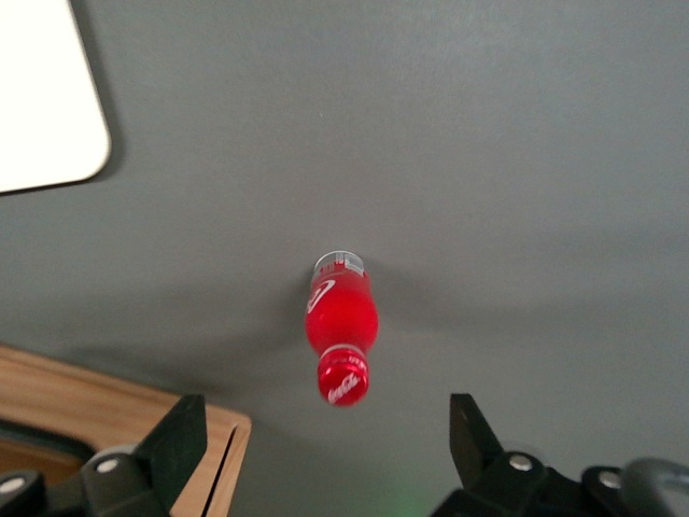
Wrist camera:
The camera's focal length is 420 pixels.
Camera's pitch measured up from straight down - 16 deg
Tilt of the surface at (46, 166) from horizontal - 0 deg
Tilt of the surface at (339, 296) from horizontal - 83 deg
